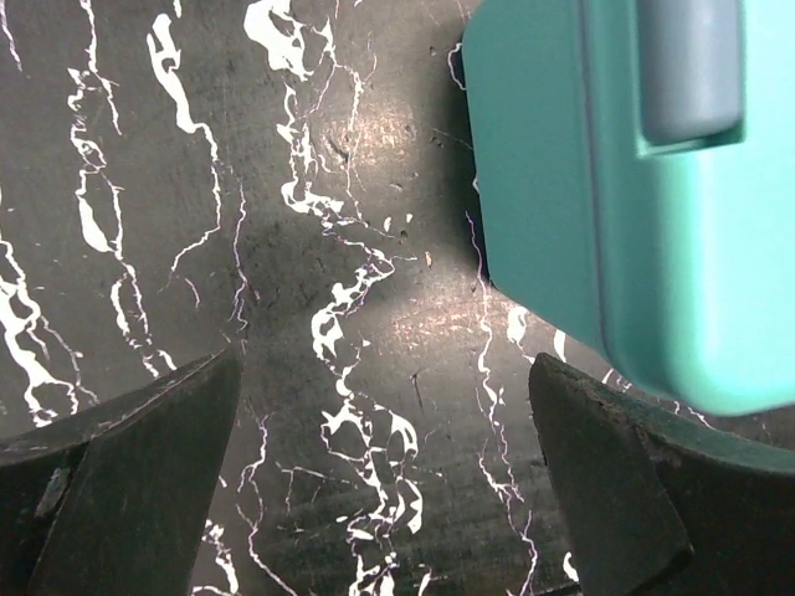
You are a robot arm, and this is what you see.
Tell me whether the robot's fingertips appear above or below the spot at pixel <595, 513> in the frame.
above
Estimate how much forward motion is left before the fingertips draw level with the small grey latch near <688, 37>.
~2.7 cm
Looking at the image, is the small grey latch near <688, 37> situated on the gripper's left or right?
right
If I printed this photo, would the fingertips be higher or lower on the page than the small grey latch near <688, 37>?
lower
